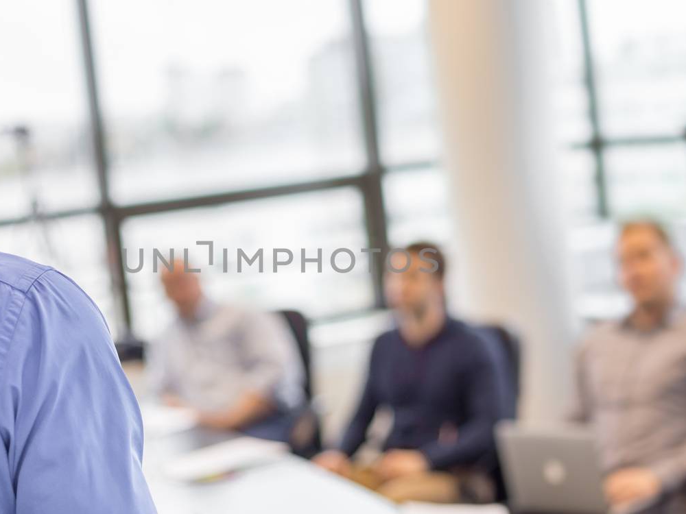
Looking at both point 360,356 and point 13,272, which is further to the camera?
point 360,356

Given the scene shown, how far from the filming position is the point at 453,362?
11.2ft

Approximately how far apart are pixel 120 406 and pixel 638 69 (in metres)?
5.65

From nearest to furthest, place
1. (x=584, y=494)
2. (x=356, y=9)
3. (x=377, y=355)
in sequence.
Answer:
(x=584, y=494), (x=377, y=355), (x=356, y=9)

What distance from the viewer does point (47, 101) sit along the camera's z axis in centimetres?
509

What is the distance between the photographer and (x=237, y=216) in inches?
217

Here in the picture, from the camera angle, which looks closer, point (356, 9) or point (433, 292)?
point (433, 292)

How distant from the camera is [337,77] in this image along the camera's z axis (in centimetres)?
581

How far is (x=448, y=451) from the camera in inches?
126

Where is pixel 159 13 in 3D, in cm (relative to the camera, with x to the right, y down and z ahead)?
(-98, -131, 533)

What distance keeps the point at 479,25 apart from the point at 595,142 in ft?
6.40

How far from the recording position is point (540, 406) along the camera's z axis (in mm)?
4733

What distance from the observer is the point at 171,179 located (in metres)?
5.40

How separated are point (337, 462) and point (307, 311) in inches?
97.1

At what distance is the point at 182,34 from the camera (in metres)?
5.39

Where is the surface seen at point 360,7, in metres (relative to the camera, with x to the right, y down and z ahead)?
(0.10, -1.42, 5.73)

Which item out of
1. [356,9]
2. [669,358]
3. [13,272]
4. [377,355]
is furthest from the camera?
[356,9]

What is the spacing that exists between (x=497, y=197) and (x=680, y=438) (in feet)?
5.68

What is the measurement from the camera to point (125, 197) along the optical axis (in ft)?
17.2

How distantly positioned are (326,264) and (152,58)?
1507 mm

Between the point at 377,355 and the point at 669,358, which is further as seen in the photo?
the point at 377,355

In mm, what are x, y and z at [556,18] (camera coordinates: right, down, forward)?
(1275, -1427, 6115)

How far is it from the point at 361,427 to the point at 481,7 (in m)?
1.96
